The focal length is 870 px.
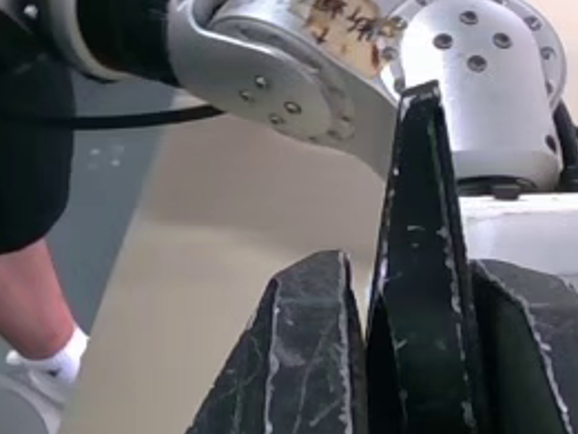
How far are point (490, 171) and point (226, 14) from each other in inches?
3.70

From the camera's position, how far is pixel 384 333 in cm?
8.2

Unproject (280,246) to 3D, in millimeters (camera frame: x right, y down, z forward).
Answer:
(-3, 11, 319)

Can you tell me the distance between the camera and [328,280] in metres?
0.082

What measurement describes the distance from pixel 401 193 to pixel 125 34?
0.703ft

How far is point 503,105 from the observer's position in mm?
228

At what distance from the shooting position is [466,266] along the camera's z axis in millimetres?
85

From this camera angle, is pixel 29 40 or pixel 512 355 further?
pixel 29 40

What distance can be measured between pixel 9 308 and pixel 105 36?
74.0cm

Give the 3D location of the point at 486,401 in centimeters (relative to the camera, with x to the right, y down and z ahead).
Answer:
(1.8, 1.7, 7.8)

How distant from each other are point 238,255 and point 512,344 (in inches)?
9.59

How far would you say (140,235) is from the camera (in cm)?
33.2

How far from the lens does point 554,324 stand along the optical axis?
0.074 m

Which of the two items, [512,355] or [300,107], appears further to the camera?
[300,107]

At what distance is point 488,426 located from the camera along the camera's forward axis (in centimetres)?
7.8

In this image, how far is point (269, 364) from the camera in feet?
0.233

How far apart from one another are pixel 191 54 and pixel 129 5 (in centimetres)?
3.1

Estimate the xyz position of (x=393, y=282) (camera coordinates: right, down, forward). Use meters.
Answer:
(0.010, 0.006, 0.084)

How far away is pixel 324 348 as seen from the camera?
0.072m

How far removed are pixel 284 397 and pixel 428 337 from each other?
0.72 inches
